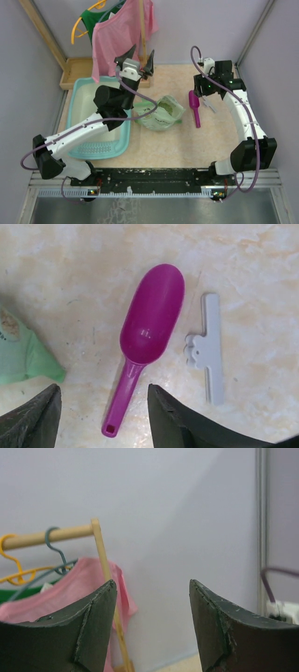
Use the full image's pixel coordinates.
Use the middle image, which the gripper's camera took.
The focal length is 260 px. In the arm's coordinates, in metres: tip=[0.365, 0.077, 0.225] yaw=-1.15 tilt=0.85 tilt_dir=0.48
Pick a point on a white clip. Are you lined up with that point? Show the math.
White clip: at (207, 349)
Spot straight below the gripper: (117, 365)
Error right in the picture ≈ 0.119 m
Error up in the picture ≈ 0.023 m
Picture right, in the arm's axes = (cos(yaw), sin(yaw)) = (cos(-1.15), sin(-1.15)) = (0.408, -0.913)
Picture up, in the arm's axes = (-sin(yaw), cos(yaw)) = (0.913, 0.408)
Move = error right * picture right + error up * picture up = 0.119 * (0.408, -0.913) + 0.023 * (0.913, 0.408) = (0.070, -0.099) m
Target = tip + move = (0.365, 0.077) + (0.070, -0.099) = (0.435, -0.022) m
Length of the move = sqrt(0.070^2 + (-0.099)^2) = 0.121 m
Lined up (within 0.02 m)? 0.121 >= 0.02, so no
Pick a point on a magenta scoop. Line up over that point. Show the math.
Magenta scoop: at (152, 315)
Spot straight below the gripper: (117, 365)
Error right in the picture ≈ 0.043 m
Error up in the picture ≈ 0.064 m
Picture right, in the arm's axes = (cos(yaw), sin(yaw)) = (cos(-1.15), sin(-1.15)) = (0.408, -0.913)
Picture up, in the arm's axes = (-sin(yaw), cos(yaw)) = (0.913, 0.408)
Move = error right * picture right + error up * picture up = 0.043 * (0.408, -0.913) + 0.064 * (0.913, 0.408) = (0.076, -0.013) m
Target = tip + move = (0.365, 0.077) + (0.076, -0.013) = (0.441, 0.064) m
Length of the move = sqrt(0.076^2 + (-0.013)^2) = 0.077 m
Lined up before moving (within 0.02 m)? 0.077 >= 0.02, so no
